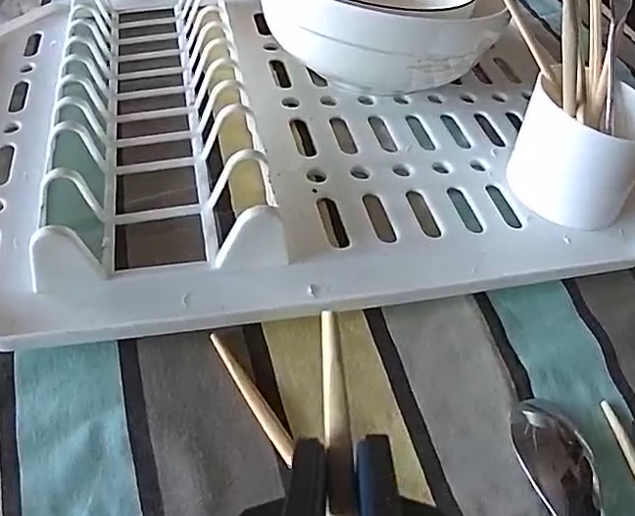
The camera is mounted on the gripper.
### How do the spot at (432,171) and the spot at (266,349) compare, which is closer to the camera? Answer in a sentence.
Pretty sure it's the spot at (266,349).

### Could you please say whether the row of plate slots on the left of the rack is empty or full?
It is empty.

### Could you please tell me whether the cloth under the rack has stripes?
Yes, the cloth has stripes in several colours.

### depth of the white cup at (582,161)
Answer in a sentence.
Its depth is about 26.0 centimetres.

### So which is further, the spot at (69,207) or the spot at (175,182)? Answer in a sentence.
That would be the spot at (175,182).

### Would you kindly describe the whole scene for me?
A white plastic dish rack sits on a striped cloth, with white bowls and a white holder of chopsticks and other utensils on it. In front of the rack lie some loose wooden chopsticks and a shiny metal spoon. Dark gripper fingers reach in from the bottom edge.

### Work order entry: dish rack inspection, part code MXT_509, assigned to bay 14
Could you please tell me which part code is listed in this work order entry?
The part code listed is MXT_509.

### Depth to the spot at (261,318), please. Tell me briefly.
Estimated at 23.8 centimetres.

